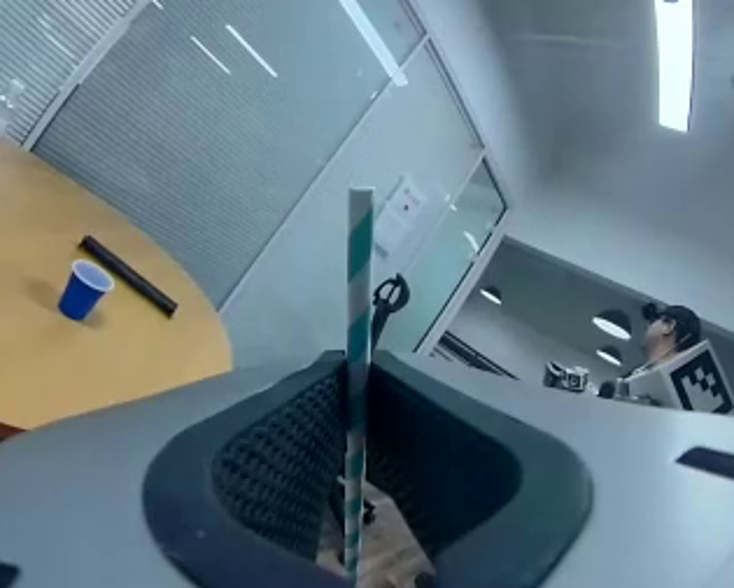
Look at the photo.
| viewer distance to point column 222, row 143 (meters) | 1.28 |
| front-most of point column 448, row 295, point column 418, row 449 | point column 418, row 449 |
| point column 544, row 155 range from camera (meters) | 3.07 |
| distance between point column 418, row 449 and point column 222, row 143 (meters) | 1.47 |
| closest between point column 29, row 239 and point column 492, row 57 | point column 29, row 239 |
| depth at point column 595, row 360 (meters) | 5.99 |
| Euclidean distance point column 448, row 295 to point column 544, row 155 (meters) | 1.66 |
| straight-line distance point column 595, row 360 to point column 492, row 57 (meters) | 5.87 |
